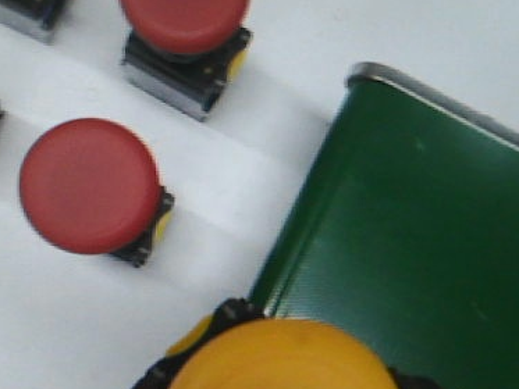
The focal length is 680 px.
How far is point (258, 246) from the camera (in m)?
0.274
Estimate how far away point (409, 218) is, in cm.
20.9
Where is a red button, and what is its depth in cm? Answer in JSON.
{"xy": [185, 9], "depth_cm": 19.9}
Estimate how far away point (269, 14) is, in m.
0.280
